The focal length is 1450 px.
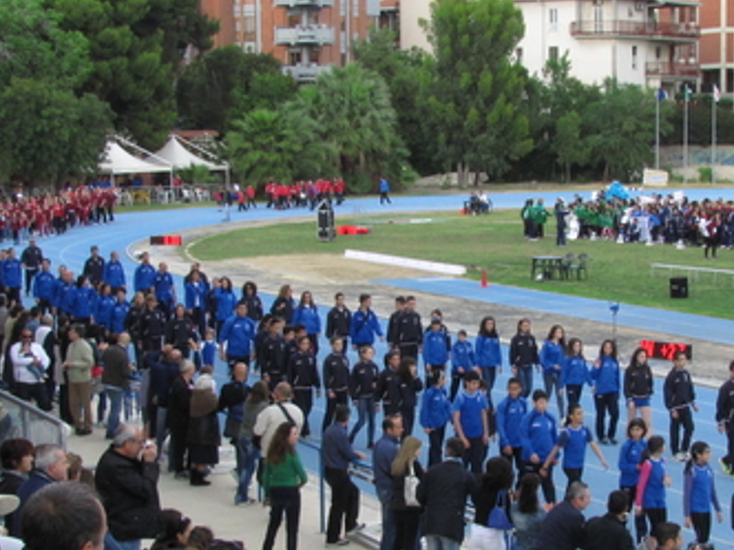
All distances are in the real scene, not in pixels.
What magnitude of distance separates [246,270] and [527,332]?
76.8ft

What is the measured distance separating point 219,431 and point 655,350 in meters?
12.6

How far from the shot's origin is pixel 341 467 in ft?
48.2

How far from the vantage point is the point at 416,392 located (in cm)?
2055

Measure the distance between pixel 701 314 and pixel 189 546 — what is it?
94.3ft

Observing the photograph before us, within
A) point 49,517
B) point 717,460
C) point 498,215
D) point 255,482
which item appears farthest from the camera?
point 498,215

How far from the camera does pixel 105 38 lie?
250ft

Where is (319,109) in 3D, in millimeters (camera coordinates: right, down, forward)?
(-2562, -9042, 80748)

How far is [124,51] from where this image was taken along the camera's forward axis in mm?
76522

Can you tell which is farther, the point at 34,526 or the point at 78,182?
the point at 78,182

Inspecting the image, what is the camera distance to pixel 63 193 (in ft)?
220

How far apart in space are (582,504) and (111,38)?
67.8 metres

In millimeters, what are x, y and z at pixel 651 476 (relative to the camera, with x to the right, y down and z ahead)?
(2968, 2097, 14887)

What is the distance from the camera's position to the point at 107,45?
76279mm

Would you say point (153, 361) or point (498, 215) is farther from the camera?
point (498, 215)

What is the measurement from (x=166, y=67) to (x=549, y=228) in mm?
27429

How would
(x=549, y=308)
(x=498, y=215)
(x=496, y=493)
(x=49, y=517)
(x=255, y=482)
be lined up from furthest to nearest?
(x=498, y=215) > (x=549, y=308) > (x=255, y=482) > (x=496, y=493) > (x=49, y=517)

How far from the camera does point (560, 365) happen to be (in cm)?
2264

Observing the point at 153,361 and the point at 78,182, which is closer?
the point at 153,361

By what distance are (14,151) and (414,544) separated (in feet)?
188

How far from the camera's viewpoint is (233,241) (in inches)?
2164

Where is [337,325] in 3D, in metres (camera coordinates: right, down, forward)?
(-0.50, 0.87, 24.64)

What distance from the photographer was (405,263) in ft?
150
